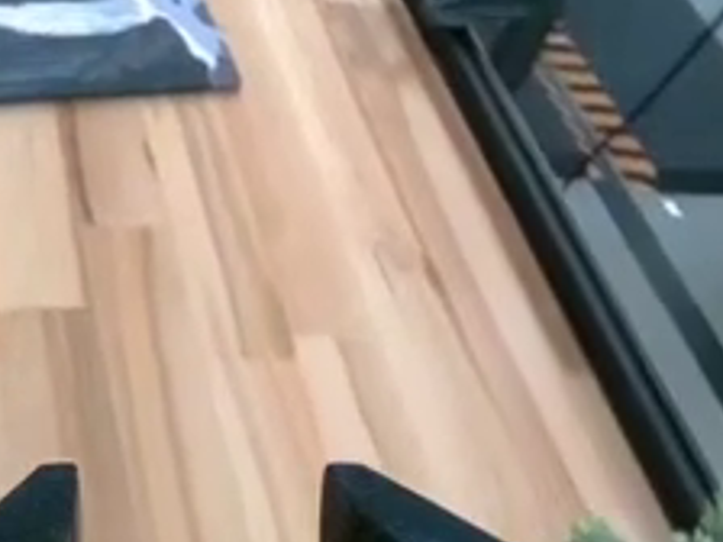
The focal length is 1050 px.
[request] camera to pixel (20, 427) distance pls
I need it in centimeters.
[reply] 41.4 cm.
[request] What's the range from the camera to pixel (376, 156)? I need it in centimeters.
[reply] 61.5 cm.
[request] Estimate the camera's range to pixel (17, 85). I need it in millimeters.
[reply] 538 mm.
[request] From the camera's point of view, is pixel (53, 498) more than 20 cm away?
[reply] No.
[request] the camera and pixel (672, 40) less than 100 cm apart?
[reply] No.
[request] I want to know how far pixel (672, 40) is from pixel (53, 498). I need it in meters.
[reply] 2.697 m.
